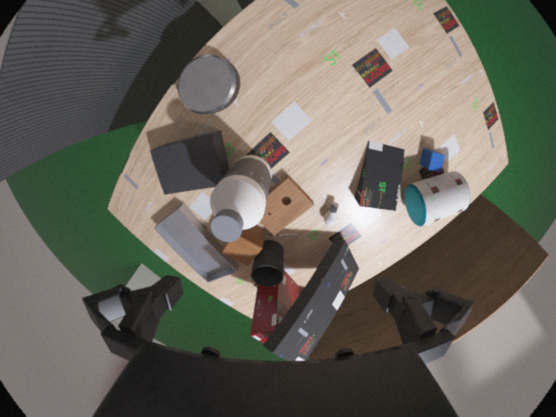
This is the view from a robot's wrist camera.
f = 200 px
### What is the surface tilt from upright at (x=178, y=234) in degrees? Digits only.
90

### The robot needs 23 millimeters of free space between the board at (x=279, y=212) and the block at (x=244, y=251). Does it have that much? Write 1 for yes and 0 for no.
0

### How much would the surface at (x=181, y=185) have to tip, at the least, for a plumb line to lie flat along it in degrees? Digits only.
90

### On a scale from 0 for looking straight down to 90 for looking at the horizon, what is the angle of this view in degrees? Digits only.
29

